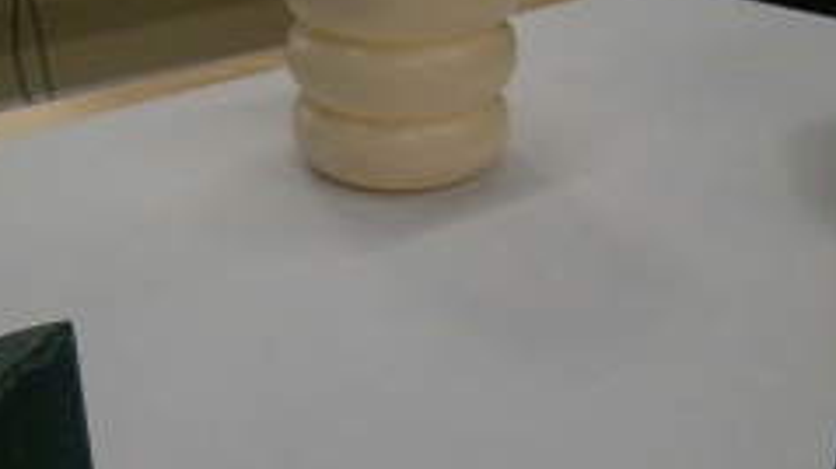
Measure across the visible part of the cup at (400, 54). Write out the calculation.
Physical size ≈ 9.8 cm
Edges: (288, 54), (515, 54)
Apparent size = 515 − 288 = 227 px
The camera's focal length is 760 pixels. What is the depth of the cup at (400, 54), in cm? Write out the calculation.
Depth = focal length × physical size ÷ apparent size = 760 × 9.8 ÷ 227 = 32.8 cm
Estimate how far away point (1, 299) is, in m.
0.282
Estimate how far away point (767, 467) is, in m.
0.210
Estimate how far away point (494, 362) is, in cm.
24.8
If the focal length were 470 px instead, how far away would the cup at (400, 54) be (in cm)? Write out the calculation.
Depth = focal length × physical size ÷ apparent size = 470 × 9.8 ÷ 227 = 20.3 cm
